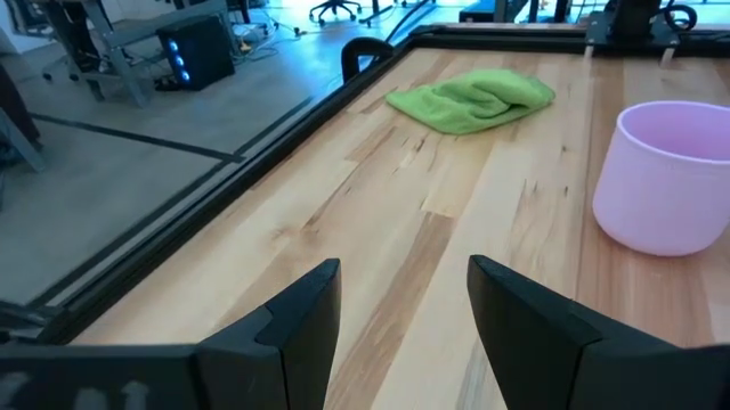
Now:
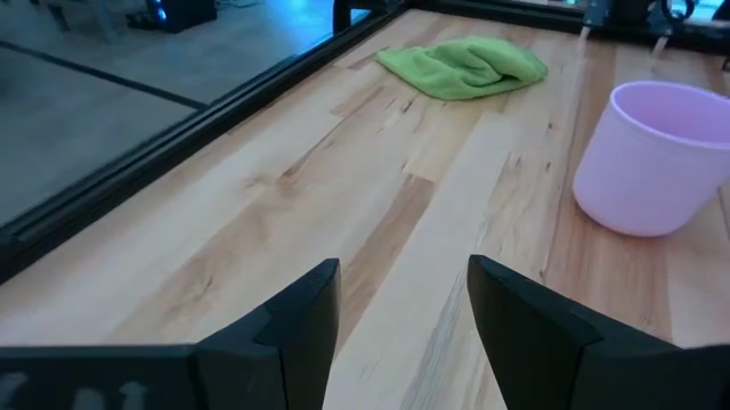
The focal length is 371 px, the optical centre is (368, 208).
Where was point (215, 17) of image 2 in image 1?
[233, 72]
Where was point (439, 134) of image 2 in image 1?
[454, 169]
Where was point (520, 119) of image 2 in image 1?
[533, 145]
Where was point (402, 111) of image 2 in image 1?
[415, 149]
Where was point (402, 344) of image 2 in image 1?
[435, 387]
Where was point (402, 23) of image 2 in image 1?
[407, 63]
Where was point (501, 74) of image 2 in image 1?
[508, 104]
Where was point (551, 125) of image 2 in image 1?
[565, 148]
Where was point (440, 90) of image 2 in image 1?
[450, 125]
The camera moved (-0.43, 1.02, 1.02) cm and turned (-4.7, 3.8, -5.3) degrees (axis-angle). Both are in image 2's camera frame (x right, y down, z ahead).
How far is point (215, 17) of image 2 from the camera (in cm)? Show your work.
Match in image 1: (233, 72)
Lens distortion: small
Corrected for the turn = (233, 72) rotated by (4.7, -3.8, 5.3) degrees = (214, 18)
Shift in x = 214 - 215 = -1 px, too small to triangulate
Depth by eye ≈ 318.2 cm
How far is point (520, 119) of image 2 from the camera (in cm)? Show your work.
Match in image 1: (533, 145)
Lens distortion: small
Corrected for the turn = (533, 145) rotated by (4.7, -3.8, 5.3) degrees = (513, 130)
Shift in y = 130 - 119 = 11 px
Pixels from centre = 130 - 208 = -78 px
Depth = (focal length × move down - pixels from centre × move ahead) / shift = (371 × 1.02 - (-78) × 1.02) / 11 = (378.42 - (-79.56)) / 11 = 457.98 / 11 = 41.6 cm
